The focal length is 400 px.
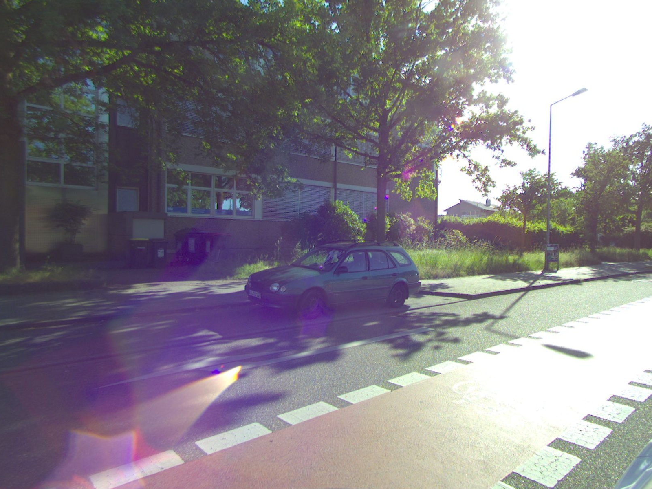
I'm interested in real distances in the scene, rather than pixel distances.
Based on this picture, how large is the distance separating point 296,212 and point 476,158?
34.0 feet

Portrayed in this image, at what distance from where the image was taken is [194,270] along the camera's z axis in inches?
521

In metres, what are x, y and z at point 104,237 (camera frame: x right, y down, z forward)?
(-9.30, -0.29, 17.32)

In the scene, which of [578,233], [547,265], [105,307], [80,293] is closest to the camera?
[105,307]

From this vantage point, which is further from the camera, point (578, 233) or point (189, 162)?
point (578, 233)

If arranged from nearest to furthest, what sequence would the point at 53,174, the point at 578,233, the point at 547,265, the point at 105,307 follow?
1. the point at 105,307
2. the point at 53,174
3. the point at 547,265
4. the point at 578,233

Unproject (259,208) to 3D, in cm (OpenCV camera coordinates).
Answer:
(-361, -187, 2218)

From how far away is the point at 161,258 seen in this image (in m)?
15.1

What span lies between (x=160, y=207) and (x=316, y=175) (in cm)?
925

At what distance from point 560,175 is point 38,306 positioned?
976 inches

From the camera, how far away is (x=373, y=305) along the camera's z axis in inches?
365

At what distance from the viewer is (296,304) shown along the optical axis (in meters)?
7.55

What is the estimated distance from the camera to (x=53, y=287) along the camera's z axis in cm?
898

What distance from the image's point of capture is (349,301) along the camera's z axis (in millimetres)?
8444

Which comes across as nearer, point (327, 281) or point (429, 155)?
point (327, 281)

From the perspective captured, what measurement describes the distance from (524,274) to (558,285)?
2.37 metres

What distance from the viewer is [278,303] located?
24.8 ft

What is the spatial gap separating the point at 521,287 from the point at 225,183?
18335 mm

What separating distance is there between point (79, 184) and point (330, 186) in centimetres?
1345

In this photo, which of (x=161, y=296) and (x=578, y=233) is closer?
(x=161, y=296)

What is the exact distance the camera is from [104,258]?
14.8 meters

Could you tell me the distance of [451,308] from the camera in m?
9.09

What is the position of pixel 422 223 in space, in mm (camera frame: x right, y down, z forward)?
(6493, -1344, 26910)
